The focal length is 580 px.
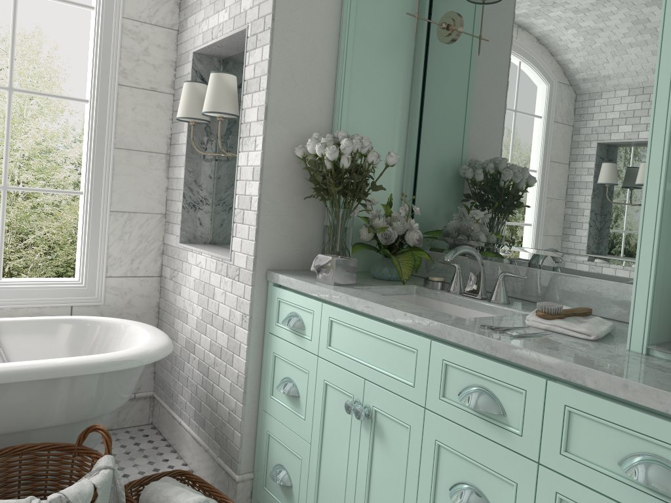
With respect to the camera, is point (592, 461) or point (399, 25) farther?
point (399, 25)

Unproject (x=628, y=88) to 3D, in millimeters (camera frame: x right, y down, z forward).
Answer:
(1022, -486, 2028)

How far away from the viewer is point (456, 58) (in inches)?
107

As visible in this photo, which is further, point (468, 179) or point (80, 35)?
point (80, 35)

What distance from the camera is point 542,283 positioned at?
7.41 feet

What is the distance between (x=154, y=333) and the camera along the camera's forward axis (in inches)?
112

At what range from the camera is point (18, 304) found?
10.3 ft

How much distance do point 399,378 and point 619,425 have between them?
2.38 ft

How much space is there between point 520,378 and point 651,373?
301mm

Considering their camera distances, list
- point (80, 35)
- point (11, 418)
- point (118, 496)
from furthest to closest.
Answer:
point (80, 35)
point (11, 418)
point (118, 496)

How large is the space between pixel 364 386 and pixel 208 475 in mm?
1333

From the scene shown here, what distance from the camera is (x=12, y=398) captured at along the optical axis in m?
2.22

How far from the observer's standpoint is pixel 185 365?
10.4 feet

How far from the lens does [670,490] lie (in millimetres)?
1154

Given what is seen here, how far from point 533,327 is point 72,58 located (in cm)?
778

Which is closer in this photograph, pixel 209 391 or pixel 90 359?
pixel 90 359

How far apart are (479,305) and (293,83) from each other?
1.26 m

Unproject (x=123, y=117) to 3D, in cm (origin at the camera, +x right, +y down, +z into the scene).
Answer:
(-123, -64, 337)

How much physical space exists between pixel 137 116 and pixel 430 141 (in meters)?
1.75

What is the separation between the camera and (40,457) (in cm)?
238

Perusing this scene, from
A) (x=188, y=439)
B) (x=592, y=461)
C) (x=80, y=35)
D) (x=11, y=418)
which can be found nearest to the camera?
(x=592, y=461)

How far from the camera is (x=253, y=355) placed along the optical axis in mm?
2613

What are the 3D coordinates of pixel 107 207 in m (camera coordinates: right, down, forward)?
(-1.32, -0.11, 3.35)
